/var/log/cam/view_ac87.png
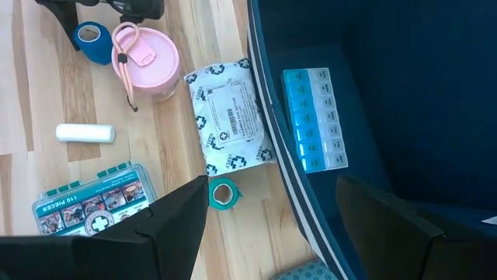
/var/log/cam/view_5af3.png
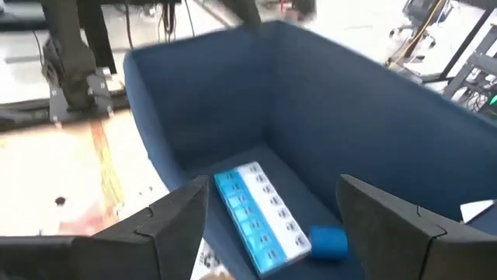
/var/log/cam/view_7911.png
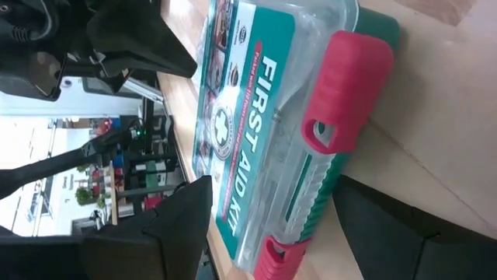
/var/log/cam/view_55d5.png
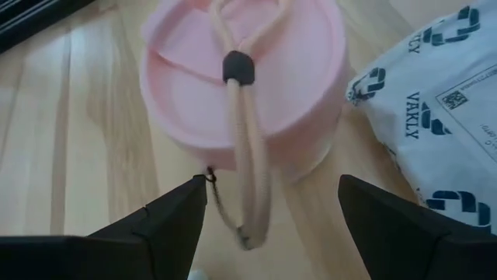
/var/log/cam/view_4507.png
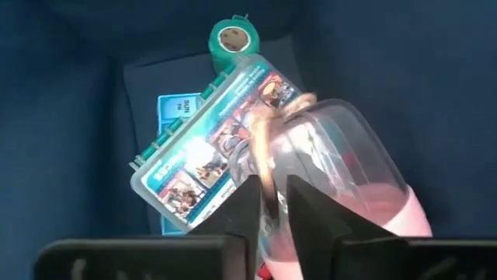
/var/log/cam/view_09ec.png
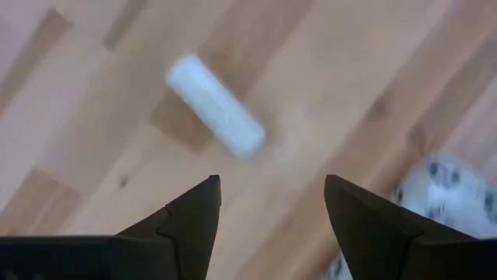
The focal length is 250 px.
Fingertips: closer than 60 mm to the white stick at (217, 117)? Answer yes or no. no
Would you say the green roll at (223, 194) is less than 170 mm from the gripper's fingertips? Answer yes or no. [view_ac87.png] no
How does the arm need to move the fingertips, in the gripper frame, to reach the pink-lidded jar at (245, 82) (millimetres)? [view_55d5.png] left by 12 mm, up by 44 mm, back by 1 mm
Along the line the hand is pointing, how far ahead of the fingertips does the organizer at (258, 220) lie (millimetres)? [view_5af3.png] 236 mm
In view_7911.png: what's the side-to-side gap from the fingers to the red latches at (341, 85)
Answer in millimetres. right by 19 mm
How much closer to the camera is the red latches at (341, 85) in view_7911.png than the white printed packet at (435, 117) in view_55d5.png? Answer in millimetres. 39 mm
